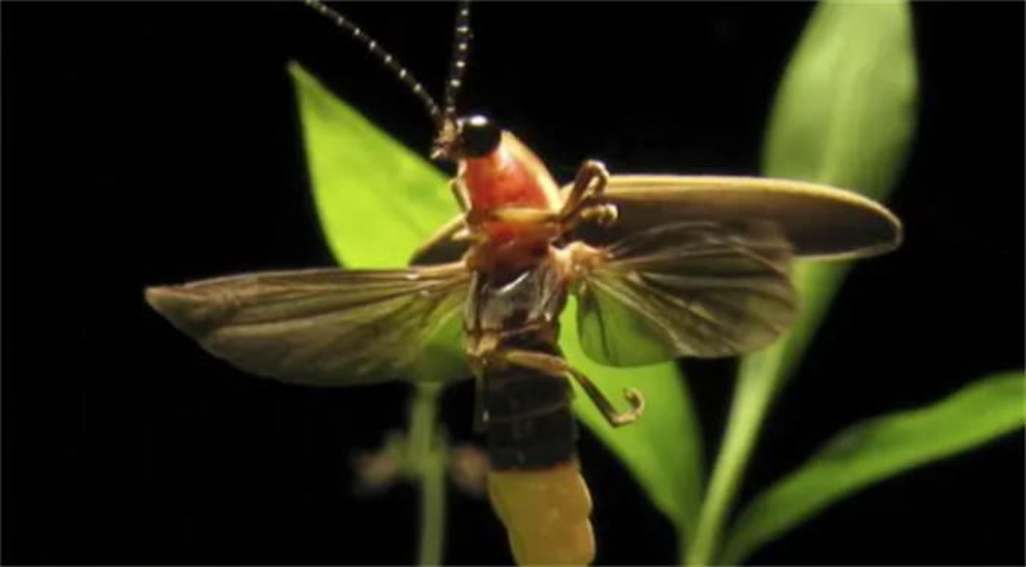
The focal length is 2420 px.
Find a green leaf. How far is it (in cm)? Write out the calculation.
Position in the image: (409, 210)
Opposite edges: (290, 69), (699, 482)
Span in the image = √((699 - 290)² + (482 - 69)²) = 581 px
Physical span ≈ 1.8 cm
Distance = focal length × physical span / span in the image = 2420 × 1.8 / 581 = 7.5 cm
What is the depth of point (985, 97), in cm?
8.0
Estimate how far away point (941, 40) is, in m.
0.080
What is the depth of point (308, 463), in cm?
8.5
